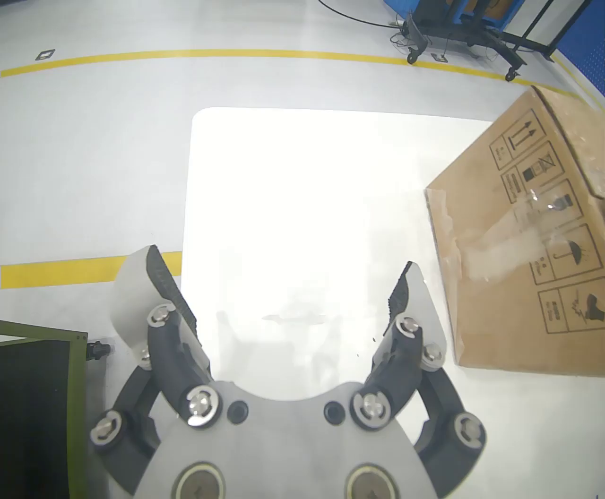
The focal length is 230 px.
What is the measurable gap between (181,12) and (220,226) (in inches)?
94.33

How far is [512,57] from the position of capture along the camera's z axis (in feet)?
5.43

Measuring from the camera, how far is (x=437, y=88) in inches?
59.36

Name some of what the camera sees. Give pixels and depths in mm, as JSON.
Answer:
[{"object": "box", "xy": [525, 246], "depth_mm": 178}]

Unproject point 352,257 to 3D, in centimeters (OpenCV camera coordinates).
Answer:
(7.7, 0.5, 27.5)

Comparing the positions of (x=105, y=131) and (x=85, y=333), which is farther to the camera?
(x=105, y=131)

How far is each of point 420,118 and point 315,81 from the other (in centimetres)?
132.6

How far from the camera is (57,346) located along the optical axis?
0.57m

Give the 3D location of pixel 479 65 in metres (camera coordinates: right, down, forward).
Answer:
(1.609, -1.587, 1.722)

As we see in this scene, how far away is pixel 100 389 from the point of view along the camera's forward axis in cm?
69.7

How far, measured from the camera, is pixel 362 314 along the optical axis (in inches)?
9.91

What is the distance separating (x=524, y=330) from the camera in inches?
6.74

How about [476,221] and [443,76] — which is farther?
[443,76]

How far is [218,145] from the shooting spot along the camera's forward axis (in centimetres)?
31.4

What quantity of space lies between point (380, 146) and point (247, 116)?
21.1 centimetres

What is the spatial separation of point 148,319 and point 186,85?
1.66 metres

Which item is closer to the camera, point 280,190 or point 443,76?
point 280,190

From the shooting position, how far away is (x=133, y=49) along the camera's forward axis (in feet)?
4.45
